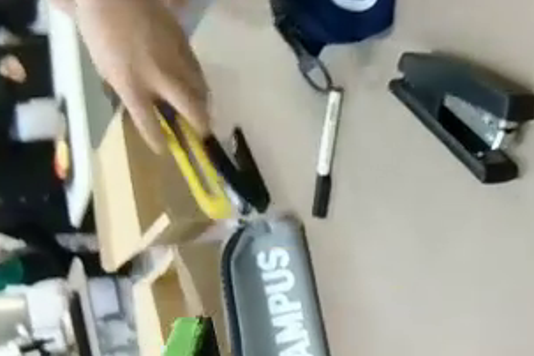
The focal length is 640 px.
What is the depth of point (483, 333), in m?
0.468
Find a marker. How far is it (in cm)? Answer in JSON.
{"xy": [319, 205], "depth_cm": 63.9}
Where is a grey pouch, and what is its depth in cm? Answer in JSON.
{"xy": [277, 333], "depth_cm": 67.7}
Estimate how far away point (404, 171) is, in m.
0.533
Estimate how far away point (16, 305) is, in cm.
552.5
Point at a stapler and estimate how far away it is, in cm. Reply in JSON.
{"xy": [476, 111], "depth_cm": 42.2}
